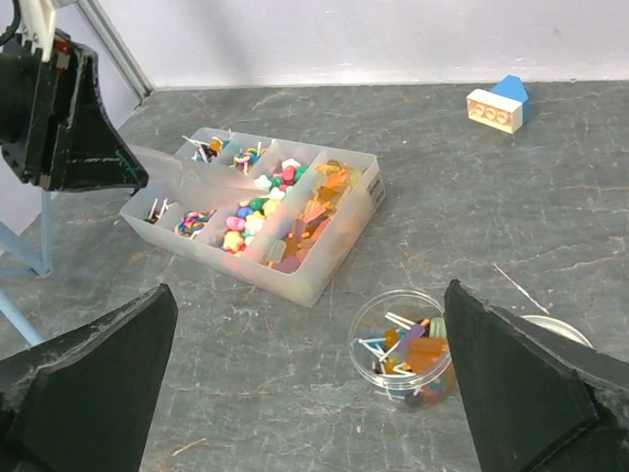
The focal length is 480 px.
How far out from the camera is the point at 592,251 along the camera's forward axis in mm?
423

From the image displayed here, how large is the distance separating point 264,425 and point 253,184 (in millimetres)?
273

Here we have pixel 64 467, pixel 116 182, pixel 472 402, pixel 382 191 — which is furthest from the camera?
pixel 382 191

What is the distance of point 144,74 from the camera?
96.3 cm

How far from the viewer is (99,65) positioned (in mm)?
899

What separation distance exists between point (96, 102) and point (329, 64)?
49.2 centimetres

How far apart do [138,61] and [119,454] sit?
0.97 metres

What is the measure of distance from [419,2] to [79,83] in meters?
0.47

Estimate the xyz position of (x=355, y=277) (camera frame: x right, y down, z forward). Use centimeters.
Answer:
(4.2, 4.3, 48.5)

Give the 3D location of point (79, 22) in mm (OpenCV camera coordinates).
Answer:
(-425, -386, 857)

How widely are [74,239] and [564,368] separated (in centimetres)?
72.2

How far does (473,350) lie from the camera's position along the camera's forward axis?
0.397ft

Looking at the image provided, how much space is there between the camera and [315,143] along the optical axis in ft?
2.15

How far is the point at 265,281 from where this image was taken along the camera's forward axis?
48.6 centimetres

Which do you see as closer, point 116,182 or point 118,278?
point 116,182

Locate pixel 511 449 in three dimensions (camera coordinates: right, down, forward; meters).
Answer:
(0.041, 0.045, 0.098)

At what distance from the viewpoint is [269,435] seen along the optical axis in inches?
15.89

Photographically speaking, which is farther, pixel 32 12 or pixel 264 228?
pixel 264 228

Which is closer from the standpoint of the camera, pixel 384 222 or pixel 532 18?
pixel 384 222

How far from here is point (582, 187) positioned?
18.54 inches

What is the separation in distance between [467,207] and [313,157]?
0.621 ft

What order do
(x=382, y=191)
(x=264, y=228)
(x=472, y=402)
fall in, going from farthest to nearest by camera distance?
(x=382, y=191)
(x=264, y=228)
(x=472, y=402)

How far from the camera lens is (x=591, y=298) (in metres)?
0.39
